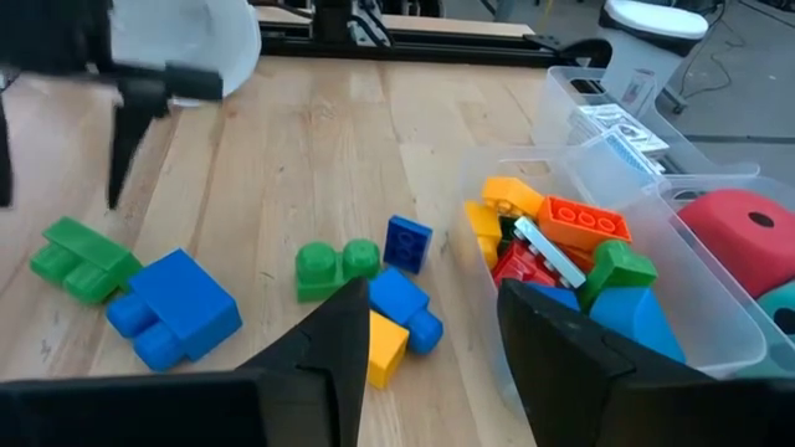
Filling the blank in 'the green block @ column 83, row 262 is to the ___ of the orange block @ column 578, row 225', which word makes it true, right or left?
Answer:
left
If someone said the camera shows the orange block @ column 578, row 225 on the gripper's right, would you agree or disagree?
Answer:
agree
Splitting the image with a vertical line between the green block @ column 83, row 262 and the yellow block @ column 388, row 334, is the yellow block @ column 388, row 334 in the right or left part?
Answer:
right
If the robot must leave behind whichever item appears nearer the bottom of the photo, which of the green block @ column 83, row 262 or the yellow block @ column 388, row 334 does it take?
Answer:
the green block
